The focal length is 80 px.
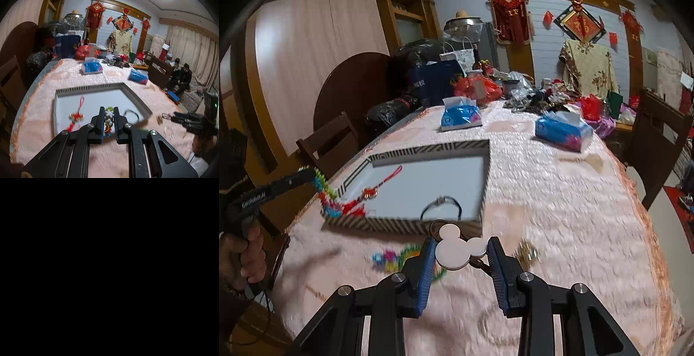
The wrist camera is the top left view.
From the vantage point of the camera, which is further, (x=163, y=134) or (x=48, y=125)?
(x=163, y=134)

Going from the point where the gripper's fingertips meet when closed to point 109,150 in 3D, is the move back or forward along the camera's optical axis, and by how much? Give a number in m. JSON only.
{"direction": "forward", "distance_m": 0.058}

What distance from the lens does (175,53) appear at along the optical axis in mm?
2383

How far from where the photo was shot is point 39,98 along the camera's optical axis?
0.929ft

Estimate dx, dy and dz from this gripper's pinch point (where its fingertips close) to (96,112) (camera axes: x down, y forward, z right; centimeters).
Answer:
(4.7, 16.5, -4.2)

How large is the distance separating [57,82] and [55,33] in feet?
3.156

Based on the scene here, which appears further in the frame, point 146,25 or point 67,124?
point 146,25

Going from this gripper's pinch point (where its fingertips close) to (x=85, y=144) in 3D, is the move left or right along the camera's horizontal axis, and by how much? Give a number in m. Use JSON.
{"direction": "left", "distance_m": 0.017}

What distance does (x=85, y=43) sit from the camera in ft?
2.722

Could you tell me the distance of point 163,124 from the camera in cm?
28.1

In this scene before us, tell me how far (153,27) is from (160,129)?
4.274 m

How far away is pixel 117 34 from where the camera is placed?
8.039 feet

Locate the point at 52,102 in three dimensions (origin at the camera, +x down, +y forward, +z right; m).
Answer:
(0.053, 0.287, -0.226)

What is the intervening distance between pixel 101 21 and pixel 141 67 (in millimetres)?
1995

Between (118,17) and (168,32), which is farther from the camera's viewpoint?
(168,32)

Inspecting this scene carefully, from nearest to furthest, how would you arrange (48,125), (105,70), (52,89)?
(48,125) → (52,89) → (105,70)

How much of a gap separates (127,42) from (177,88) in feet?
7.702

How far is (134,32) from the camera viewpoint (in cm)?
265.3

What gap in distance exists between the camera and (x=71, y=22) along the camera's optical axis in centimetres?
126.9

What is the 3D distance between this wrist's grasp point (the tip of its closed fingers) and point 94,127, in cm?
5.6

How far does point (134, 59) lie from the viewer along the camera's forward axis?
210.8 centimetres

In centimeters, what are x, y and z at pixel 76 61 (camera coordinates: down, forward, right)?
(-25.5, 69.3, -29.1)

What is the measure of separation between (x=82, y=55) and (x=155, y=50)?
3493 millimetres

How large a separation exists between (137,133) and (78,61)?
2.453 feet

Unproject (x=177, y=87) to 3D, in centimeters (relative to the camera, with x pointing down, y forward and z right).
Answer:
(-6.1, 180.7, 199.6)

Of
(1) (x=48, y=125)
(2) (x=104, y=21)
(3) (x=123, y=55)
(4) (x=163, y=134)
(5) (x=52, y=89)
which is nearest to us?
(1) (x=48, y=125)

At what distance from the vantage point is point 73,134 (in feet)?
0.224
